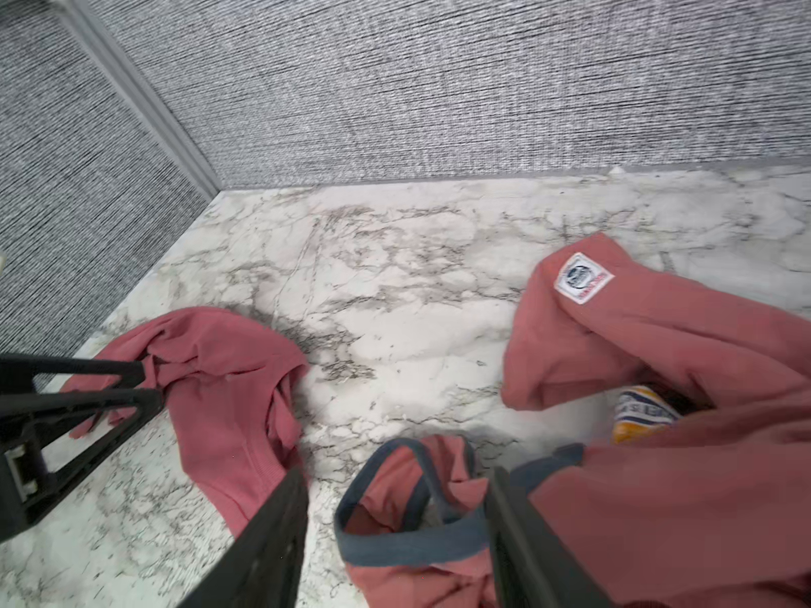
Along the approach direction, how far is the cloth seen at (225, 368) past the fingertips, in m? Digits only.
0.252
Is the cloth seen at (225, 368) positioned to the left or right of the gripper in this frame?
left
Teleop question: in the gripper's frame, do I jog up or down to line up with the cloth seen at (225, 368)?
down
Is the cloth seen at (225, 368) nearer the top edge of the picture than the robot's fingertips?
yes
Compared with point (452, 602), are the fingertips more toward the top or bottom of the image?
top
